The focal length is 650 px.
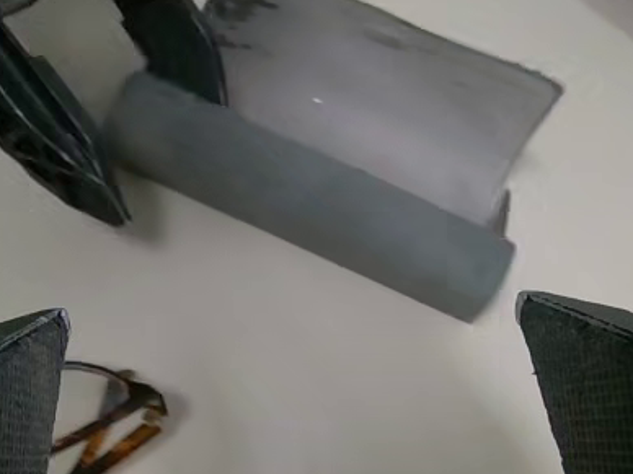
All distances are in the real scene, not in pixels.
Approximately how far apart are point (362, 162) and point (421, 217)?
4.4cm

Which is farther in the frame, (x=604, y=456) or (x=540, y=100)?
(x=540, y=100)

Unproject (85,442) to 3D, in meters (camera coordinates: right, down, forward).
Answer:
(-0.063, 0.056, 0.166)

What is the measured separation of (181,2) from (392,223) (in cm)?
11.0

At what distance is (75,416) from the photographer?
0.559ft

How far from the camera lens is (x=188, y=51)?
240 mm

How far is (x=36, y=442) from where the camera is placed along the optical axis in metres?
0.080

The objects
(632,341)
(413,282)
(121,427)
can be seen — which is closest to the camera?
(632,341)

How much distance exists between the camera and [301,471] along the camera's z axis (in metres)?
0.181

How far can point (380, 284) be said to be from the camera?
0.241 meters

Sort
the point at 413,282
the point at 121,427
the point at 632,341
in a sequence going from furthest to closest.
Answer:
the point at 413,282
the point at 121,427
the point at 632,341

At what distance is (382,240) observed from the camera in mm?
231

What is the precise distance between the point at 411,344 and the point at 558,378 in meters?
0.133

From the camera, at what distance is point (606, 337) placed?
0.084 metres

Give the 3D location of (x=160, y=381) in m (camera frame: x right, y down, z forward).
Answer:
(-0.046, 0.043, 0.186)

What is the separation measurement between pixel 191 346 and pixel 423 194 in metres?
0.118

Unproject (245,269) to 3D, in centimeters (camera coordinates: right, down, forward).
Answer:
(-2.5, 1.2, 22.7)

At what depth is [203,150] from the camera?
0.228 m

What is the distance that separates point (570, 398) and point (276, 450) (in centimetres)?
11.1

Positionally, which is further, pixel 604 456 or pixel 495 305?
pixel 495 305

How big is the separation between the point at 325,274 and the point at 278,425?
0.214 ft

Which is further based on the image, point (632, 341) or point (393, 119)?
point (393, 119)

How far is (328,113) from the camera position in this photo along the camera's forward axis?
26.6 cm
